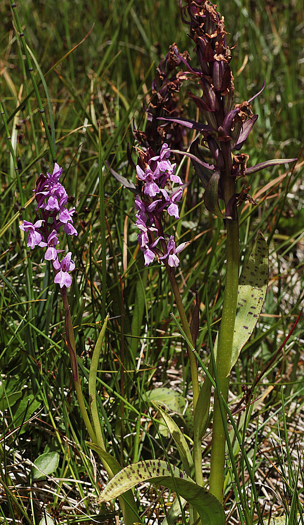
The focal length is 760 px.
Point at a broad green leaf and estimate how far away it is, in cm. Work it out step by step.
Position in the image: (250, 296)
Opposite edges: (228, 374), (262, 234)
Apparent span = √((262 − 228)² + (374 − 234)²) = 144 px
True span ≈ 7.8 cm
Distance from the camera = focal length × true span / apparent span = 760 × 7.8 / 144 = 41.2 cm
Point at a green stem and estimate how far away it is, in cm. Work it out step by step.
Position in the image: (225, 346)
Opposite edges: (217, 496), (233, 181)
Apparent span = √((233 − 217)² + (496 − 181)²) = 315 px
True span ≈ 16.0 cm
Distance from the camera = focal length × true span / apparent span = 760 × 16.0 / 315 = 38.6 cm
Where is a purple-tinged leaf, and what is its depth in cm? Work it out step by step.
Position in the image: (189, 124)
Opposite edges: (158, 117), (214, 129)
Apparent span = √((214 − 158)² + (129 − 117)²) = 57 px
True span ≈ 2.8 cm
Distance from the camera = focal length × true span / apparent span = 760 × 2.8 / 57 = 37.3 cm
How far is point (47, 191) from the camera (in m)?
0.367
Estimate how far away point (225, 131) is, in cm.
36.7
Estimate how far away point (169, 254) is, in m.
0.371
